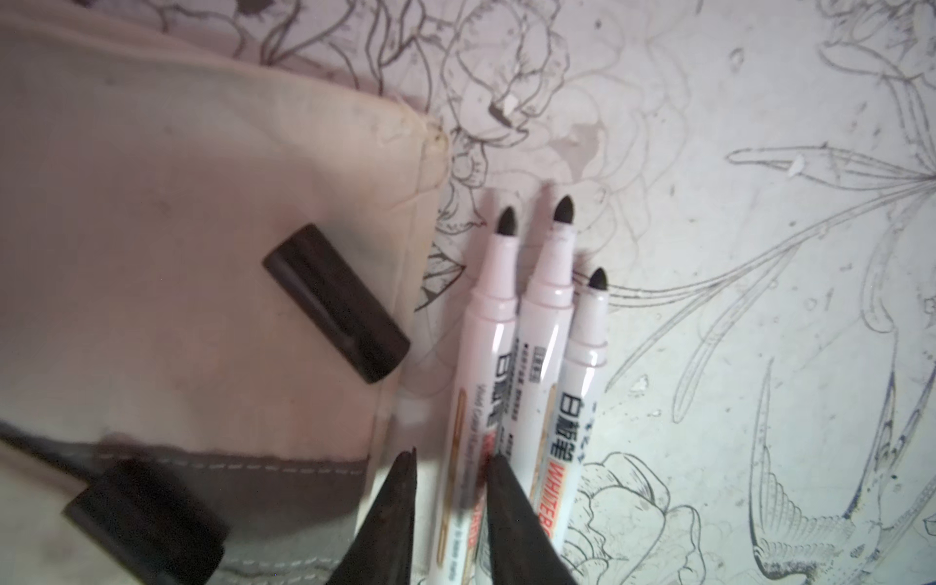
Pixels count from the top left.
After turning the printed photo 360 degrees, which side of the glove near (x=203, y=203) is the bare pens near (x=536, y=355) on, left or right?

Right

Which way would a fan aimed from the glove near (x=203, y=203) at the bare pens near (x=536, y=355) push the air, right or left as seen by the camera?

Right

